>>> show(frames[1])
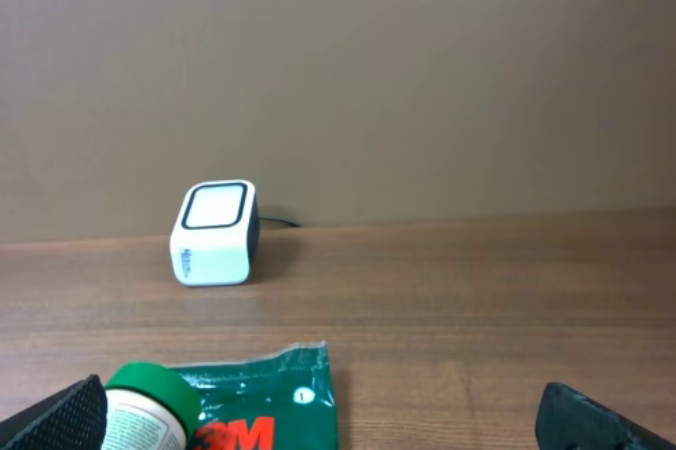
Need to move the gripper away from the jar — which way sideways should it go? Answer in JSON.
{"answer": "right"}
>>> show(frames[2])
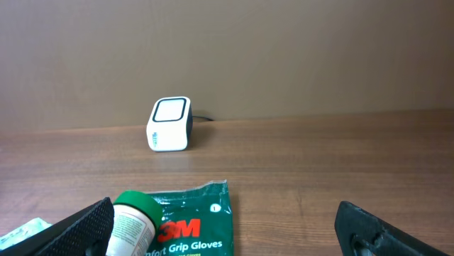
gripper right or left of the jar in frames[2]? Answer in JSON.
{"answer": "right"}
